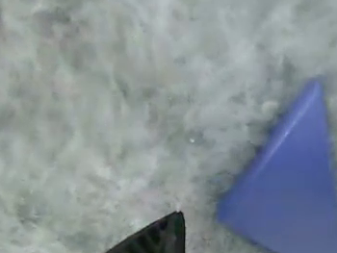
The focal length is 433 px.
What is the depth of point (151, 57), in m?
0.11
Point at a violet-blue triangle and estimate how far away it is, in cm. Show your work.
Location: (290, 190)
Opposite edges: (222, 198), (336, 181)
Size in the image = √((336 - 222)² + (198 - 181)²) = 115 px
Actual size ≈ 3.2 cm
Distance = focal length × actual size / size in the image = 433 × 3.2 / 115 = 12.0 cm
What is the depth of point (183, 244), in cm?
11.8
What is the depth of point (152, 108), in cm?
11.6
